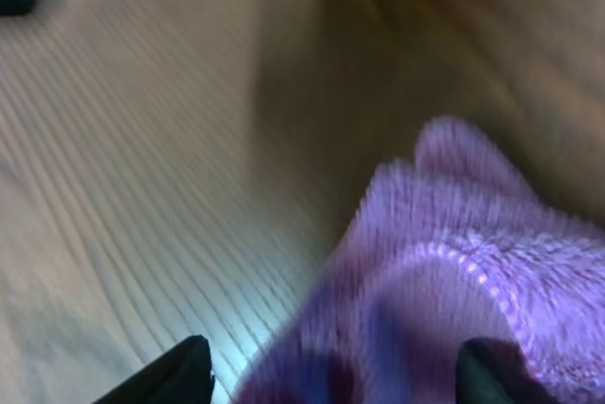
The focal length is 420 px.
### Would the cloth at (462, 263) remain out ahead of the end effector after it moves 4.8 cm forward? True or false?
false

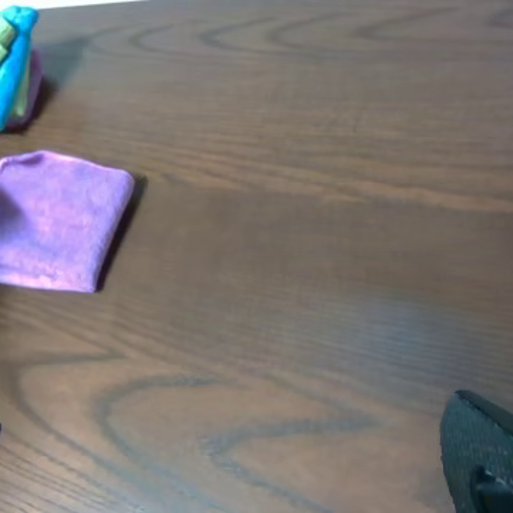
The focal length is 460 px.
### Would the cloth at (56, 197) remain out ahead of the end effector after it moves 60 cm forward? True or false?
false

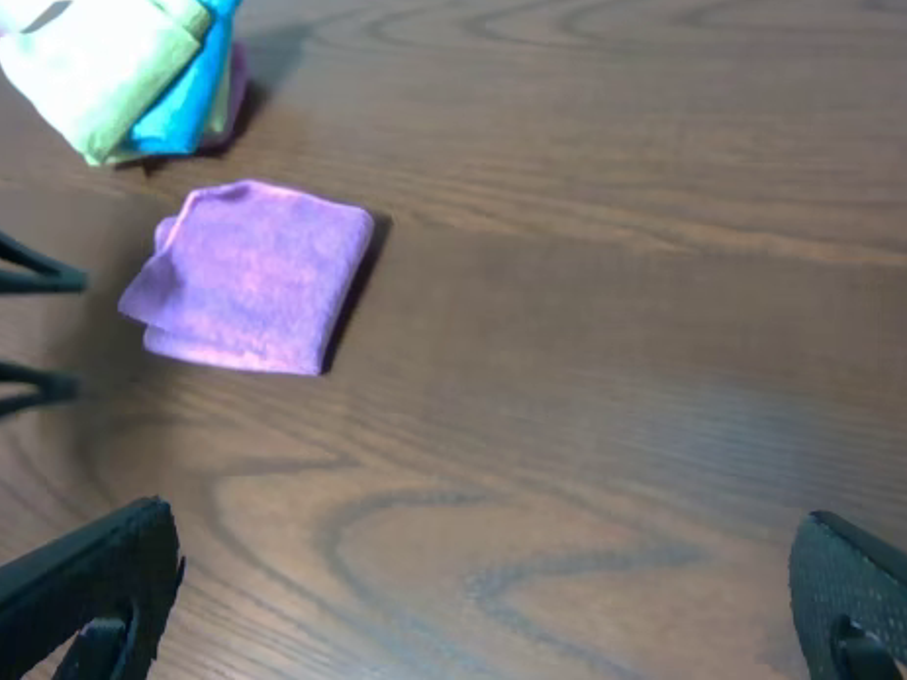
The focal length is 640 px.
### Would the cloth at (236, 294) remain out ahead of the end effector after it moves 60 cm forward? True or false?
false

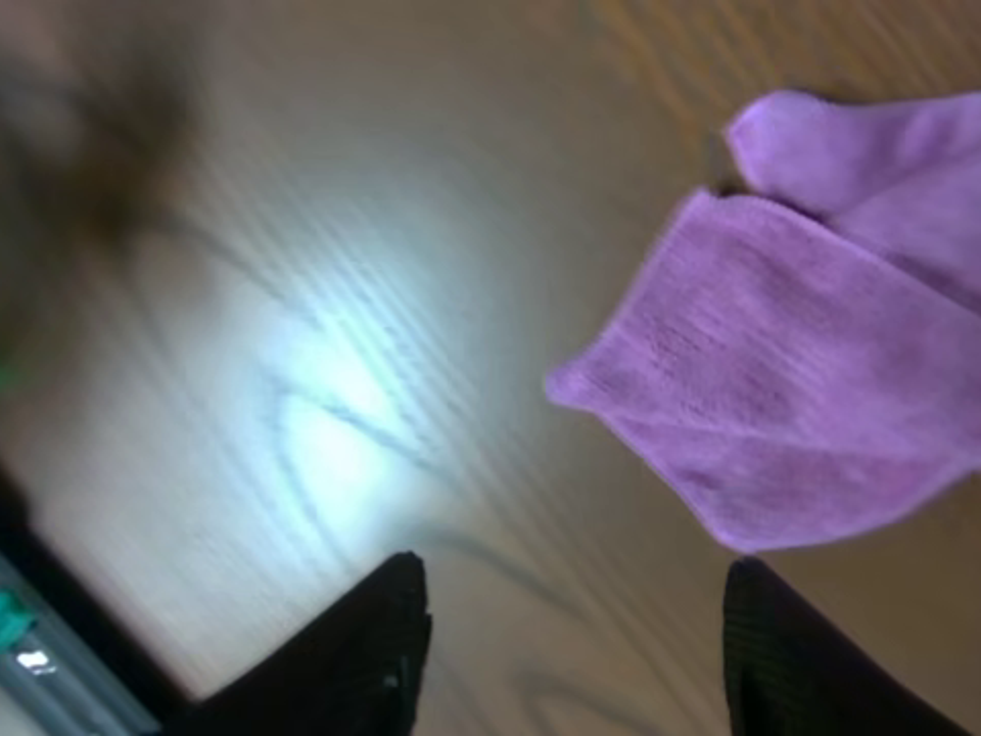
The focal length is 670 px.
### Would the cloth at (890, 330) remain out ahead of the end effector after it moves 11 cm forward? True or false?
true

